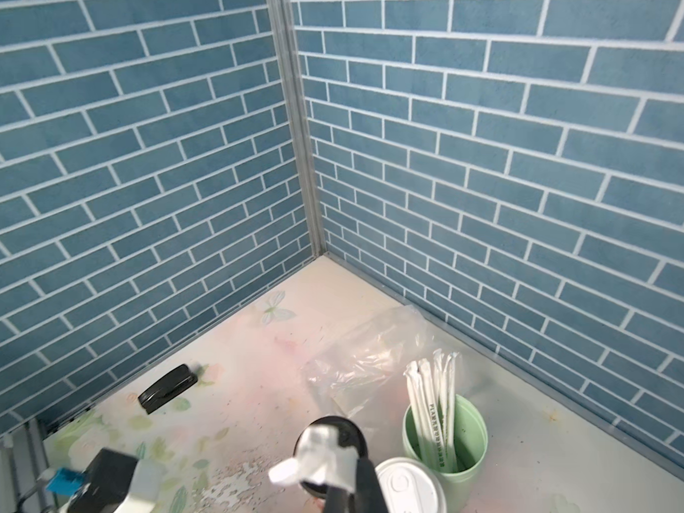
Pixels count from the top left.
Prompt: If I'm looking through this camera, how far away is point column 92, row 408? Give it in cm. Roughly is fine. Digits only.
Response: 66

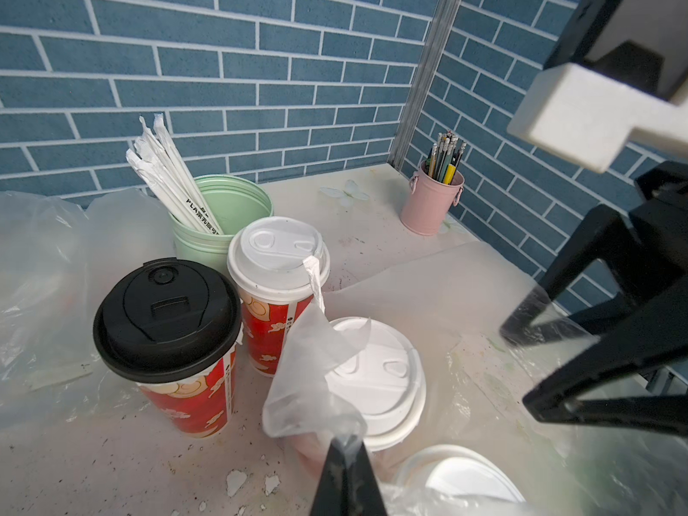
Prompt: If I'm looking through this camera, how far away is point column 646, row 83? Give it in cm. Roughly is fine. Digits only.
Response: 7

